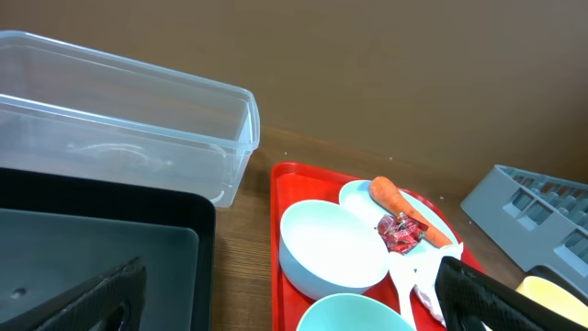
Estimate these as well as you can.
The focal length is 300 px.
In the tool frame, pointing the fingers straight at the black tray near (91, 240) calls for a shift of 185 mm left and 107 mm down.
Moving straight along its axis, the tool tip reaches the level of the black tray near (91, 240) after 141 mm.
